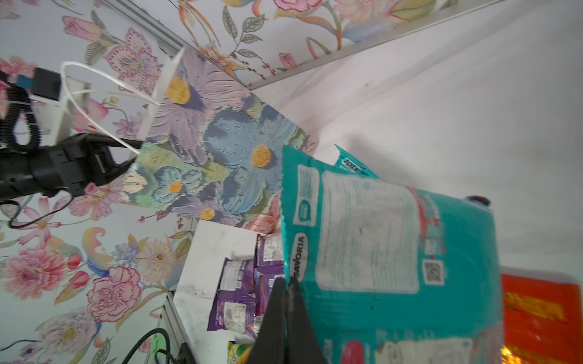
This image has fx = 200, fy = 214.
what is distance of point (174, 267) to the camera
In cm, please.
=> Around 72.1cm.
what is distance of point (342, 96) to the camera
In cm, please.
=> Around 40.5cm.
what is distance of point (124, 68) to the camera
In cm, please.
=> Around 57.8cm.
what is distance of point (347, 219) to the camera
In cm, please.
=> Around 10.3cm.
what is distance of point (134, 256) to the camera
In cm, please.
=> Around 64.2cm.
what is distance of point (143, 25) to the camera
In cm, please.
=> Around 58.4cm.
